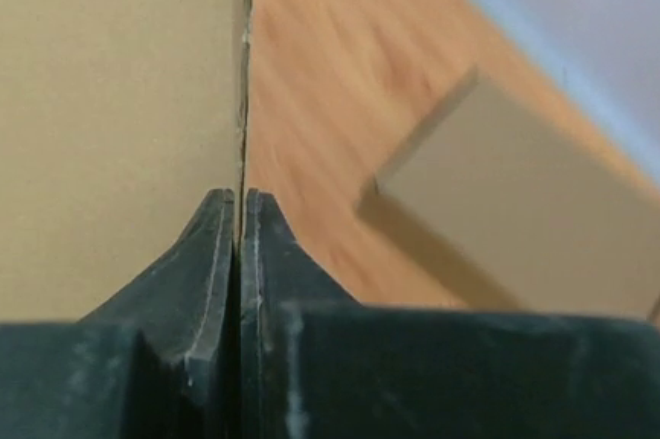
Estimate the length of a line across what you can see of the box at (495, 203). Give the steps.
Physical span ≈ 25.6 cm
Endpoints: (408, 140), (651, 316)
Span in pixels = √((651 - 408)² + (316 - 140)²) = 300 px
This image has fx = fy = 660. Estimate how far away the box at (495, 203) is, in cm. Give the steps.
Distance from the camera = focal length × physical span / span in pixels = 660 × 25.6 / 300 = 56.3 cm
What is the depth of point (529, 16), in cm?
78.5
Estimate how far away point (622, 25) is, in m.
0.683
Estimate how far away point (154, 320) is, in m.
0.077
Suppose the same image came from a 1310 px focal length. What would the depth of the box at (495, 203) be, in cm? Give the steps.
Distance from the camera = focal length × physical span / span in pixels = 1310 × 25.6 / 300 = 111.8 cm
